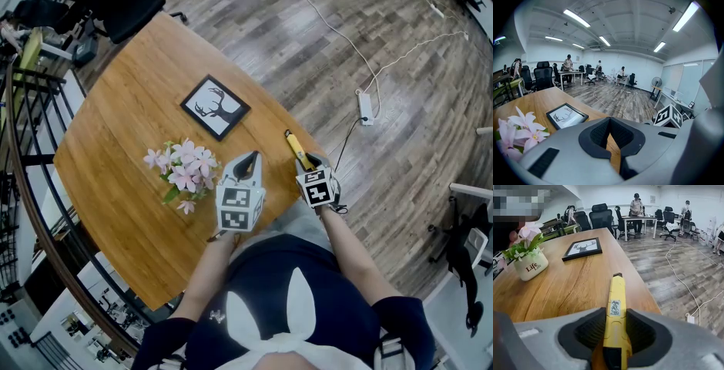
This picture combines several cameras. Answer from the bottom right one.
How far is the spot at pixel [612, 288] from where the picture was taken?
A. 2.7 inches
B. 12.1 inches
C. 1.3 inches
D. 5.7 inches
D.
How far is the yellow utility knife at [616, 315] from where the picture was taken?
A. 4.4 inches
B. 2.0 inches
A.
How far is the spot at pixel [673, 314] from where the picture was taken?
A. 28.1 inches
B. 13.3 inches
A.
How far is the spot at pixel [619, 204] from where the picture was taken?
A. 263.2 inches
B. 78.5 inches
C. 481.9 inches
D. 143.8 inches
D.
How far is the spot at pixel [541, 273] from where the picture was taken?
A. 6.2 inches
B. 9.5 inches
B.
How far is the spot at pixel [639, 261] from where the picture was taken?
A. 202.7 inches
B. 135.0 inches
C. 89.9 inches
D. 59.9 inches
D.
What is the distance between the spot at pixel [612, 288] and the spot at pixel [619, 204], measured point to point?
A. 226.5 inches
B. 441.3 inches
C. 860.1 inches
A.
For this image, determine the depth of the spot at pixel [644, 240].
A. 91.4 inches
B. 169.2 inches
A.
